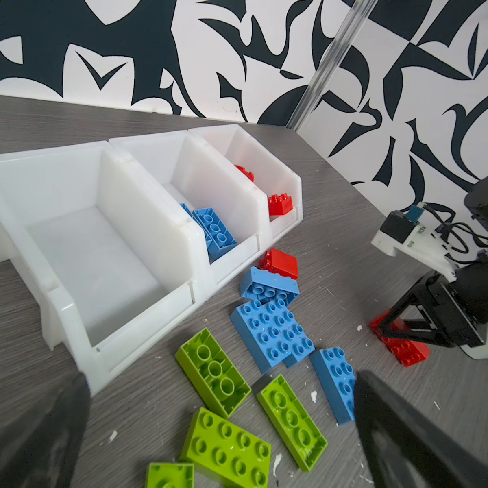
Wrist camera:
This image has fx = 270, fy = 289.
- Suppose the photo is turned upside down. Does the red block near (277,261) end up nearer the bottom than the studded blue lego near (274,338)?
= yes
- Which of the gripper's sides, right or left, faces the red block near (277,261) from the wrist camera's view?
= right
